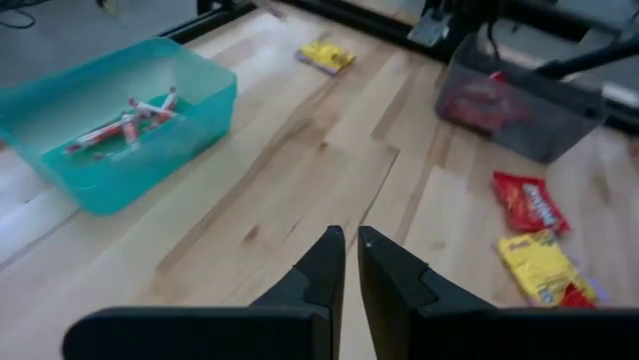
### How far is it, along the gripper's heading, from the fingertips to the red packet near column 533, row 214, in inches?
Approximately 9.0 in

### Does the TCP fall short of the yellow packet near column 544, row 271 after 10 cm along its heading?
Yep

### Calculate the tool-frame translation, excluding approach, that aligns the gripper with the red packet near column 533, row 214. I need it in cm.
Right: 22.4 cm and down: 9.9 cm

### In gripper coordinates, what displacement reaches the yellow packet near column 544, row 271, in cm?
Right: 19.6 cm, down: 12.4 cm and forward: 15.7 cm

